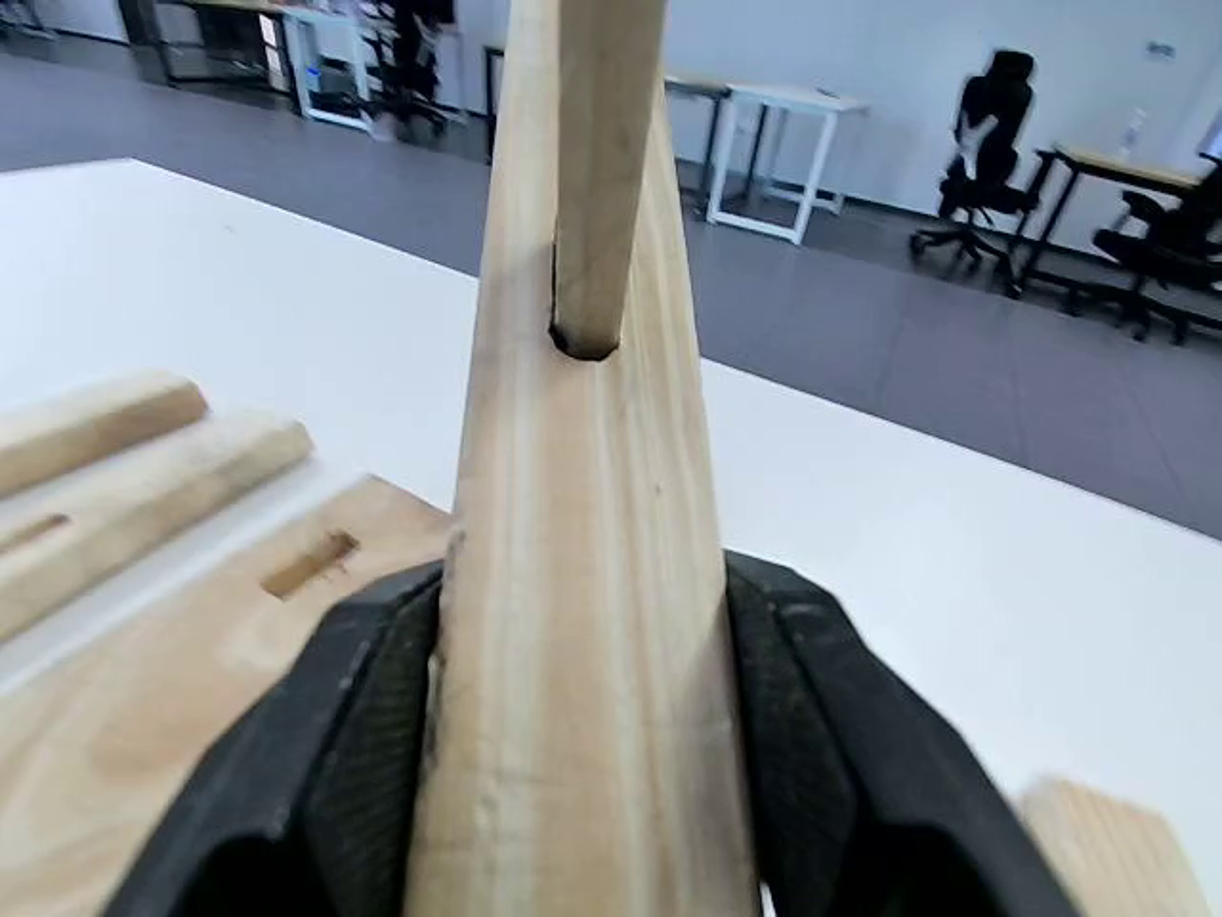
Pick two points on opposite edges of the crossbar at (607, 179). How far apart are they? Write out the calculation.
Real span ≈ 1.1 cm
Endpoints: (558, 178), (642, 181)
Span in pixels = √((642 − 558)² + (181 − 178)²) = 84 px
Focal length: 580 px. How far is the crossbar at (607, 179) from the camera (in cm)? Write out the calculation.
Depth = focal length × real span ÷ span in pixels = 580 × 1.1 ÷ 84 = 7.6 cm
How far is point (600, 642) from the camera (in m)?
0.08
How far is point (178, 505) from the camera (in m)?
0.25
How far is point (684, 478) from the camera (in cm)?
9.2
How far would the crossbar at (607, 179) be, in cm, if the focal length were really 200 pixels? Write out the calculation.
Depth = focal length × real span ÷ span in pixels = 200 × 1.1 ÷ 84 = 2.6 cm
